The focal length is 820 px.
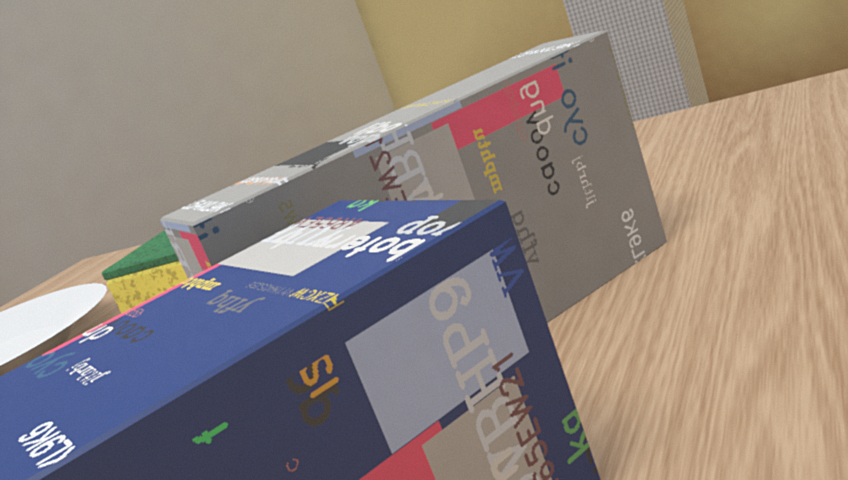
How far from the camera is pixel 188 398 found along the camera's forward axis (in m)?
0.136

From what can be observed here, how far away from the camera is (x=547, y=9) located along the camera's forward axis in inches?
146.60

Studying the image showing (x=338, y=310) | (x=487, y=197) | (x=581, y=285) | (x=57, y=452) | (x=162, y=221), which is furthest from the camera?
(x=581, y=285)

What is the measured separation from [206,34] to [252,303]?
400.9 centimetres

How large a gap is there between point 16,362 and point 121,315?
0.320 m

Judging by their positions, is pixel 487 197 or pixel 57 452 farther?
pixel 487 197

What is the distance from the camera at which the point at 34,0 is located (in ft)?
11.130

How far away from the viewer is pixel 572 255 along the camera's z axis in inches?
11.73

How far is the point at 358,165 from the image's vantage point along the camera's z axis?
25.0cm

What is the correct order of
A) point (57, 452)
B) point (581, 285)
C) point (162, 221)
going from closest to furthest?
point (57, 452) → point (162, 221) → point (581, 285)

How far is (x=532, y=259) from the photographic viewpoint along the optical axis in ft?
0.945

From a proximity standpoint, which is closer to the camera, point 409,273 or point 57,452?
point 57,452

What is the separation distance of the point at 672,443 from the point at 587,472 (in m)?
0.027

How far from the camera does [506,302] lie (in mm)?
176

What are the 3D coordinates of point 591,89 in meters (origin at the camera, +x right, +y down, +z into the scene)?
(0.061, -0.055, 0.298)

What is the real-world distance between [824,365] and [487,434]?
99 millimetres

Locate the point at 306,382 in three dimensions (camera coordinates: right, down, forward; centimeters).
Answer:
(-2.1, 2.6, 14.9)

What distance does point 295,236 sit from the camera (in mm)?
210

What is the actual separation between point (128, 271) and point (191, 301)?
31.4 cm

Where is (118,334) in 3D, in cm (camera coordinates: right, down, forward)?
(-6.8, 2.1, 18.2)

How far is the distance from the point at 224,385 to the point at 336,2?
452.6cm

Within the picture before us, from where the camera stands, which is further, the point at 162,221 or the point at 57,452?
the point at 162,221

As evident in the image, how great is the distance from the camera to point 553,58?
0.943 feet
